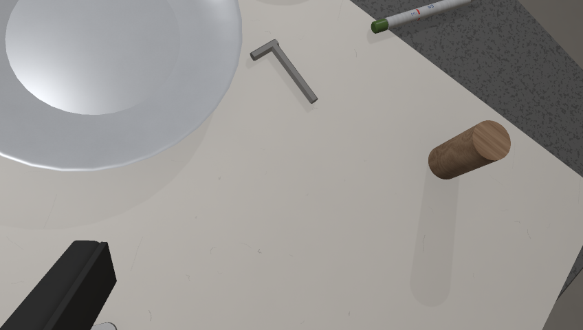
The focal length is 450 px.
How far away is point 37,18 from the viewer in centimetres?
30.0

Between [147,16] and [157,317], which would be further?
[147,16]

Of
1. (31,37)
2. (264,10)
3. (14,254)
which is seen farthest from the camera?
(264,10)

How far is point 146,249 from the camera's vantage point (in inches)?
11.11

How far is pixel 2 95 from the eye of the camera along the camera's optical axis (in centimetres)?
28.0

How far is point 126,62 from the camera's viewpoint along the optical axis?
304 mm

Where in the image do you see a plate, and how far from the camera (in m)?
[111,77], 0.300 m

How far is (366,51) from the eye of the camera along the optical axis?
343 mm

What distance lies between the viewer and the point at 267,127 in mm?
315

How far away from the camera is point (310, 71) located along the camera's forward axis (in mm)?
331

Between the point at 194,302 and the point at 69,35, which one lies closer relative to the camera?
the point at 194,302

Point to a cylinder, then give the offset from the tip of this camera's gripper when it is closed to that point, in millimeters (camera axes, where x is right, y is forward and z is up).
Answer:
[470,150], offset (99, 189, 30)

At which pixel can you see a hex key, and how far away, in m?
[287, 65], 0.322 m

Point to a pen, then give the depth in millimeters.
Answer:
[416, 14], 349 millimeters

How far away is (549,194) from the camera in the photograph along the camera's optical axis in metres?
0.342

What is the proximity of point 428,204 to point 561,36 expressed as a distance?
3.693ft

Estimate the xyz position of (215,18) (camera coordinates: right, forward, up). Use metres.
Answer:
(-0.053, 0.310, 0.102)

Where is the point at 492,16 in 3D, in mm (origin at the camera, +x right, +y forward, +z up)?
(169, 374, 124)

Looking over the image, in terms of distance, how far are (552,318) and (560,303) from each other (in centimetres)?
4.1

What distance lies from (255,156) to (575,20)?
1.261 metres

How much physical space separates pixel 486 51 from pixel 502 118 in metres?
0.058
